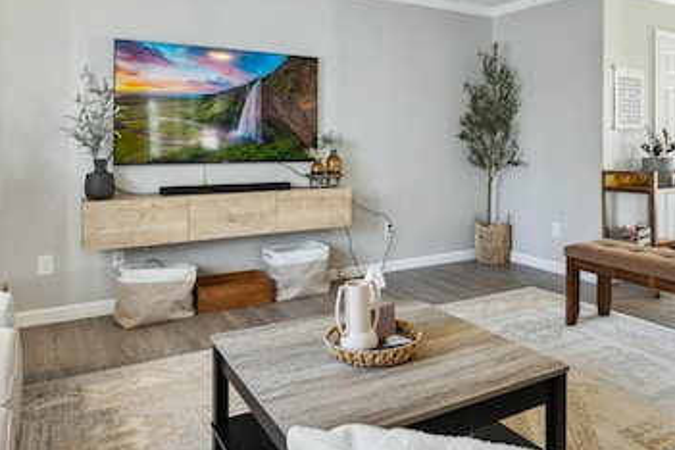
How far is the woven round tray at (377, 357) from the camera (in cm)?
175.0
